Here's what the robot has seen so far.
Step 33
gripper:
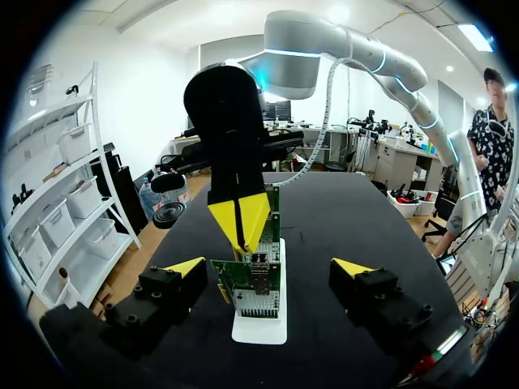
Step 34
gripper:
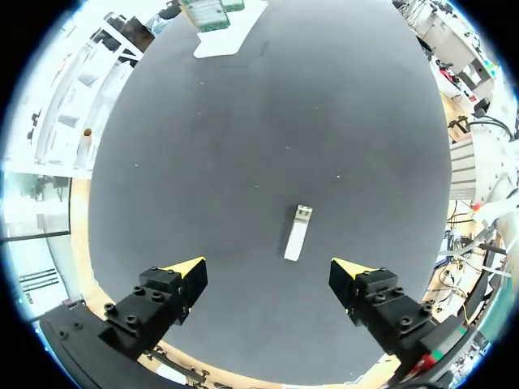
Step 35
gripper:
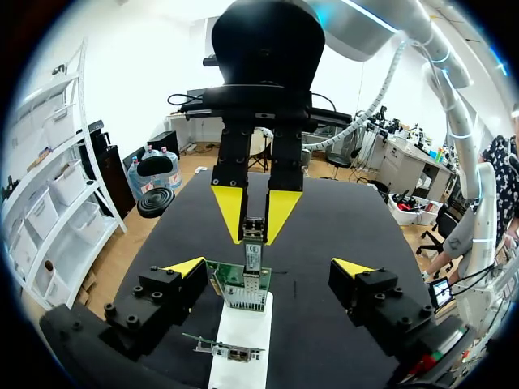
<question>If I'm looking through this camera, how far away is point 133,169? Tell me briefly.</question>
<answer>Its depth is about 4.5 feet.</answer>
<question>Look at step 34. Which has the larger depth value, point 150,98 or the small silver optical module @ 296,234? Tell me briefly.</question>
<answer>It would be point 150,98.</answer>
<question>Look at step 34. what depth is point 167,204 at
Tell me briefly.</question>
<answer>The camera is 0.6 feet from point 167,204.</answer>
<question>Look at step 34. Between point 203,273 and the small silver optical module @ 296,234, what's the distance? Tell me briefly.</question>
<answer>Straight line: 0.3 feet.</answer>
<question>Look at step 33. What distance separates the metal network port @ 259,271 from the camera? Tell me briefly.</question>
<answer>It's 0.5 feet away.</answer>
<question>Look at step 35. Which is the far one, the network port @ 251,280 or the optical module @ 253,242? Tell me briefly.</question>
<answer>It would be the network port.</answer>
